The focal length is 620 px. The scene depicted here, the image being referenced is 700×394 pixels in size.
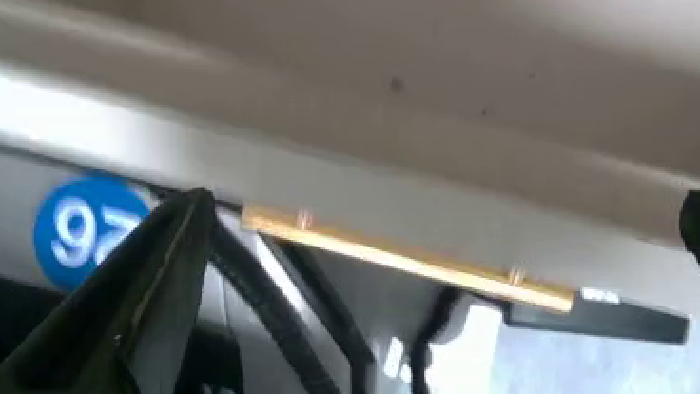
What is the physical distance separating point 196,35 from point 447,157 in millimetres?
196

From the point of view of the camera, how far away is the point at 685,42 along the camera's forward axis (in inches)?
12.29

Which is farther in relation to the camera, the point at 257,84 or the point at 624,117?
the point at 624,117

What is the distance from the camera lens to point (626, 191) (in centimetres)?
18.2

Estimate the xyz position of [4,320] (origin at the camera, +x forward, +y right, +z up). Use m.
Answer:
(0.502, -0.266, -0.097)

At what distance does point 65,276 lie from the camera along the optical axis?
18.85 inches

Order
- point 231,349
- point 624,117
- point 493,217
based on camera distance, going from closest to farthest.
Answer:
point 493,217
point 624,117
point 231,349

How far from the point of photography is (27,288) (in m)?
0.493

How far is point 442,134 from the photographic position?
0.189 meters

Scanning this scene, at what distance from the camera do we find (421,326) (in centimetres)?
70.4

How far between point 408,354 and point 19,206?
0.421 m

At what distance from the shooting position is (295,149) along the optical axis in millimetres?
176

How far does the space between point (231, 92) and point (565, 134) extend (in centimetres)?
19.5

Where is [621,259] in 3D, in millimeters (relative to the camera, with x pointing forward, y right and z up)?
(168, 76, -18)

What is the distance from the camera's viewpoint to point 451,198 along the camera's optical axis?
172 millimetres

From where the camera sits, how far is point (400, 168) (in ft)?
0.589

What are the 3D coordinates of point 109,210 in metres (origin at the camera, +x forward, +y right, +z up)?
(0.465, -0.172, -0.010)

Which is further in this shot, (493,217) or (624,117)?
(624,117)

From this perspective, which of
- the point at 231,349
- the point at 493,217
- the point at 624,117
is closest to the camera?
the point at 493,217

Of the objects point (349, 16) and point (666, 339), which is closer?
point (349, 16)

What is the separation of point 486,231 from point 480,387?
59.0 centimetres

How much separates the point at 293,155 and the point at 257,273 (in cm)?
29.5

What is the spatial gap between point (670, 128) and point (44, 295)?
45.2 centimetres
